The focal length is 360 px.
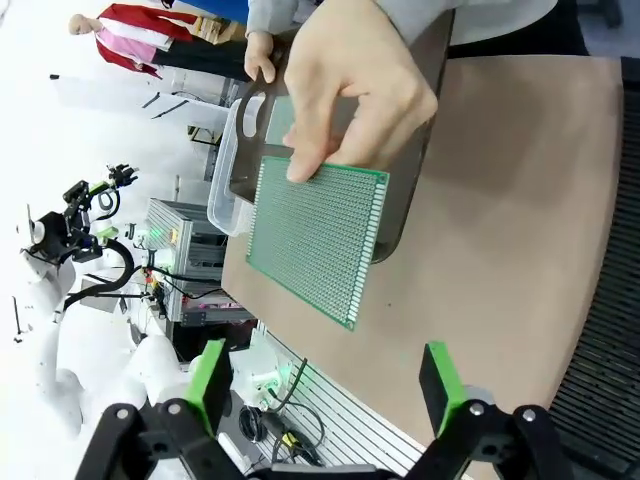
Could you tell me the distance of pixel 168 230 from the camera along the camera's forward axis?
196.7 cm

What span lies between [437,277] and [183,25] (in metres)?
2.27

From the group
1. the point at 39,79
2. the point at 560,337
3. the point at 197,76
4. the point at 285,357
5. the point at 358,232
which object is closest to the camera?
the point at 358,232

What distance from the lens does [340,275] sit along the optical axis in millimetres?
196

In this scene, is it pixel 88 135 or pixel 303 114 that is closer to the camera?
pixel 303 114

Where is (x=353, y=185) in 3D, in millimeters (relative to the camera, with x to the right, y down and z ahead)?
(18, -34, 190)

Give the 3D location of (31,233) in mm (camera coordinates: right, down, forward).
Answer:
(-478, -26, 456)

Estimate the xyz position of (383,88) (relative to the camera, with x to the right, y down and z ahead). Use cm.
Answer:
(3.4, -8.6, 17.6)

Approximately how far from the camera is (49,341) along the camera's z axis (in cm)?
66.0

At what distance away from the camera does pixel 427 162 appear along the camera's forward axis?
52.4 centimetres

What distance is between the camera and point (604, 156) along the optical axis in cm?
31.7

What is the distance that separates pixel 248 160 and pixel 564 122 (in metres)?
0.48

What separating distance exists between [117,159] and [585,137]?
3050 mm

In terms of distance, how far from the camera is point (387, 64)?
0.568ft

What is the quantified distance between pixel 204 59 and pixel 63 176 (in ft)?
4.75

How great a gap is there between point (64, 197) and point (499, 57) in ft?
2.51

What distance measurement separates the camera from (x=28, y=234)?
45.1 centimetres

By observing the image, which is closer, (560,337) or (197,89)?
(560,337)

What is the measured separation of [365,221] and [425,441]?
0.45 m

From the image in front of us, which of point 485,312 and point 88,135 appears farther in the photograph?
point 88,135

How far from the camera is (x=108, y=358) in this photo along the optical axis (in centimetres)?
287.3

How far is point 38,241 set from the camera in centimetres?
48.0

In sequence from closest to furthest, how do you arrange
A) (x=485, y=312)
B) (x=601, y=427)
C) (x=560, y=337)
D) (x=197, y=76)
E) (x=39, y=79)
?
(x=601, y=427), (x=560, y=337), (x=485, y=312), (x=39, y=79), (x=197, y=76)
